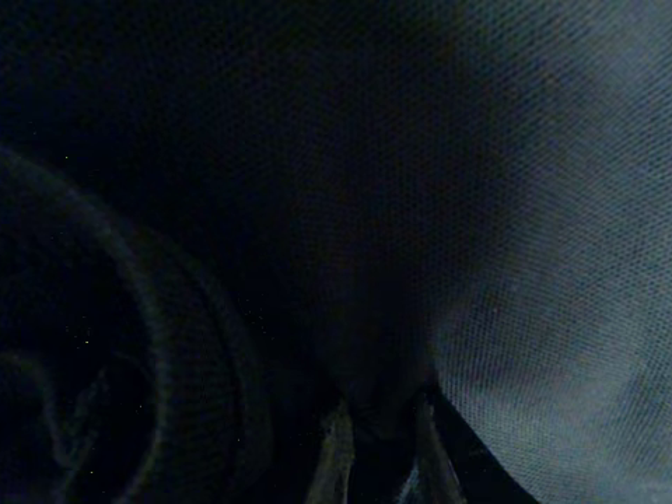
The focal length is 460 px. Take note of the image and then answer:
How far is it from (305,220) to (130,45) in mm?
40

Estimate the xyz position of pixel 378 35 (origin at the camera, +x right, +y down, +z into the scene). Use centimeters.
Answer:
(0.7, -3.6, 7.5)

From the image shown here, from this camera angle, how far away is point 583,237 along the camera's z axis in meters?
0.087

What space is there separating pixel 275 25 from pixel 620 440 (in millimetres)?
120

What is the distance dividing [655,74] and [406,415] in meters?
0.082

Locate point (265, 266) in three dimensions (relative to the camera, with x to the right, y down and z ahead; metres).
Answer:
(-0.013, 0.003, 0.089)

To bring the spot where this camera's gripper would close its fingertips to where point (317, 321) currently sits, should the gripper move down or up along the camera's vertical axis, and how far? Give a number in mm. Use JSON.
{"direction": "up", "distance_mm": 20}

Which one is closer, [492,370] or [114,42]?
[114,42]

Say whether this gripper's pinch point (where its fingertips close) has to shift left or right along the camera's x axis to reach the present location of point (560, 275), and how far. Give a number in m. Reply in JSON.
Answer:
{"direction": "right", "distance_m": 0.037}

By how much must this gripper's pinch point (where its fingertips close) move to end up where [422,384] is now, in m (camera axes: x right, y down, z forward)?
(0.010, -0.005, 0.002)

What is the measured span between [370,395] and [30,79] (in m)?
0.084

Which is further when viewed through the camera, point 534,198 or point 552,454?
point 552,454

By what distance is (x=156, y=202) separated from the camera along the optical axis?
0.292ft

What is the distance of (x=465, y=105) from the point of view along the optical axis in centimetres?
7.9

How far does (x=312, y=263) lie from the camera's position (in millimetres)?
89

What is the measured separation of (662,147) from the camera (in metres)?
0.081

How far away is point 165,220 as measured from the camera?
0.295 ft

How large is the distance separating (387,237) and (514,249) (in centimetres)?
2.6

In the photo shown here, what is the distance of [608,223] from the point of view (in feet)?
0.282

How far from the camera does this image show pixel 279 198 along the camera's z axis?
8.5 centimetres

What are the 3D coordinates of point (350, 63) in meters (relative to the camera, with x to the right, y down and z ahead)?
(0.003, -0.032, 0.077)

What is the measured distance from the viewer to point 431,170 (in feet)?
0.273

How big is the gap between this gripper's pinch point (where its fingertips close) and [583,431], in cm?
5.2

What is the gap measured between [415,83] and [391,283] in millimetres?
38
